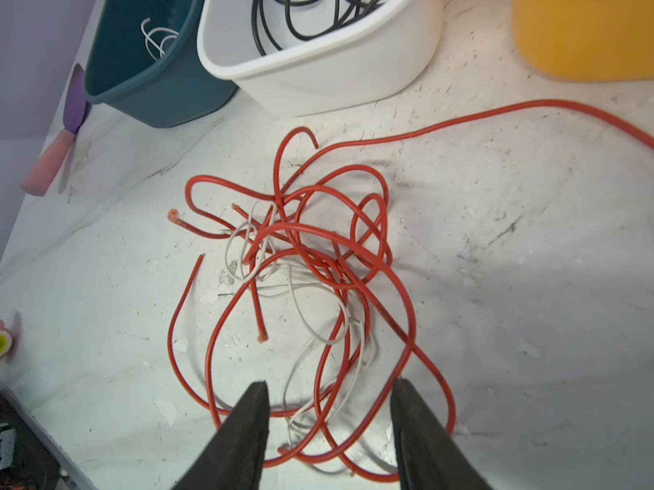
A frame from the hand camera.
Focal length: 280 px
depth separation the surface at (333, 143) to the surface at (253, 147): 4 cm
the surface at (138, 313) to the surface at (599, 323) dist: 32 cm
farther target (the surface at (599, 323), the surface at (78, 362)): the surface at (78, 362)
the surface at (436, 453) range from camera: 6 cm
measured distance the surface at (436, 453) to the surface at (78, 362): 36 cm
